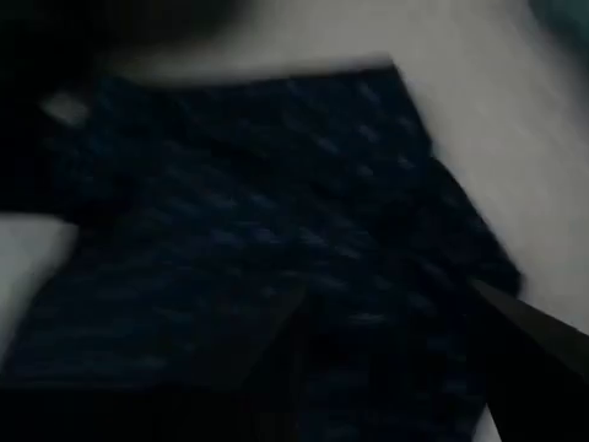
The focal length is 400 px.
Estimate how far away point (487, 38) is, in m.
0.193
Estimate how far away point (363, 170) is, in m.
0.201
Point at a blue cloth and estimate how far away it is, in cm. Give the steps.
Pixel: (268, 188)
Endpoints: (47, 197), (519, 285)
Apparent span = sqrt((519 - 47)^2 + (285 - 197)^2) = 480 px
True span: about 23.9 cm
Distance = focal length * true span / apparent span = 400 * 23.9 / 480 = 19.9 cm
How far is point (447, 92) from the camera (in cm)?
19.6
